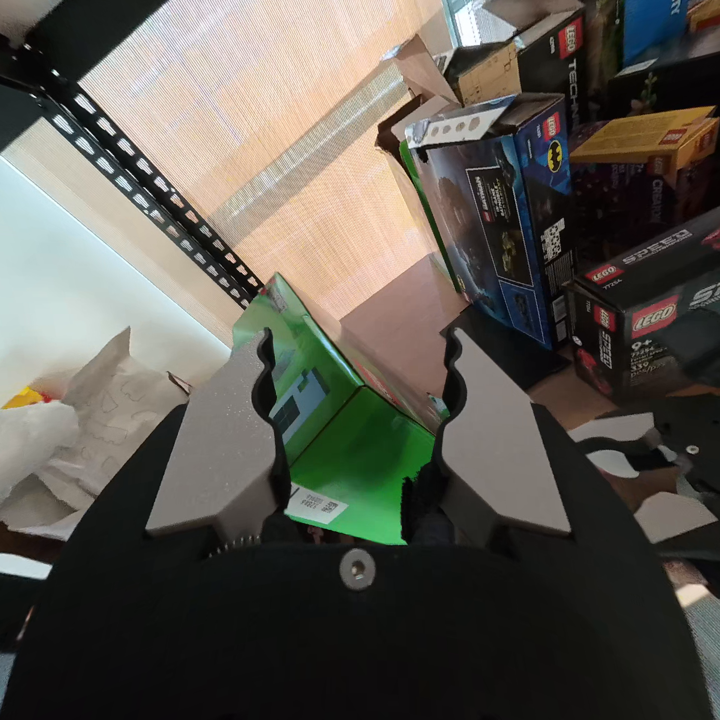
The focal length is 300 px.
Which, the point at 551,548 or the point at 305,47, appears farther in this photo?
the point at 305,47

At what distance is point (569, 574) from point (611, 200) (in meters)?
0.475

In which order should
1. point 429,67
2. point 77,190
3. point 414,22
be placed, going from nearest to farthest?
point 429,67 < point 77,190 < point 414,22

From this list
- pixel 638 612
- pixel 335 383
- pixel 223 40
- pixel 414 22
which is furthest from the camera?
pixel 414 22

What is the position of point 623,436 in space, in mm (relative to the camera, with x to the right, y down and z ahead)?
(199, 58, 228)

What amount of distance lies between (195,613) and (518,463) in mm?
68

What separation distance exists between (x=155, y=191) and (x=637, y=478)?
746 mm

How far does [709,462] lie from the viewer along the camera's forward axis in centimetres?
17.8

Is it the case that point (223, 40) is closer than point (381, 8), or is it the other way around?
point (223, 40)

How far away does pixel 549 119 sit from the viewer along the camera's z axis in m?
0.235

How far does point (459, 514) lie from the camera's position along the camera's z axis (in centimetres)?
6.8

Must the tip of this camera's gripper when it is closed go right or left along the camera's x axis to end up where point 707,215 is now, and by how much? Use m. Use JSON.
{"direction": "right", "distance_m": 0.271}

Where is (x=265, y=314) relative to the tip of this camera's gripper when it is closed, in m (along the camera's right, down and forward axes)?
(-0.071, -0.018, 0.075)

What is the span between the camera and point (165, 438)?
0.078 m

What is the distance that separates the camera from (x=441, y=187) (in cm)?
36.2

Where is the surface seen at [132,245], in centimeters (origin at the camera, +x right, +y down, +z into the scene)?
(-41.7, -20.9, 55.3)

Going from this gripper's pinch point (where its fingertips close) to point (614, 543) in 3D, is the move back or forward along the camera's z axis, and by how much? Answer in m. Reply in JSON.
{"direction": "back", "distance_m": 0.095}

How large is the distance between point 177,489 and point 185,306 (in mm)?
673

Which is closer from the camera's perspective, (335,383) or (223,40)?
(335,383)

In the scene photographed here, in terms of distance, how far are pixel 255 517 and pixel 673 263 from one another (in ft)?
1.046

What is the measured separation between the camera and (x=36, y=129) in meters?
0.439

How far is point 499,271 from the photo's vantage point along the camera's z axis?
1.212 ft

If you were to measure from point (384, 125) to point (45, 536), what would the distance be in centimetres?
63.9

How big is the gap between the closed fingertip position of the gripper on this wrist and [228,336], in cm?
62.3

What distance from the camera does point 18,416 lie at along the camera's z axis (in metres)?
0.168

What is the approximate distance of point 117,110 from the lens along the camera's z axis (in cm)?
45.6

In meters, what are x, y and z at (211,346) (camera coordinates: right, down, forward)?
(-0.346, -0.031, 0.706)
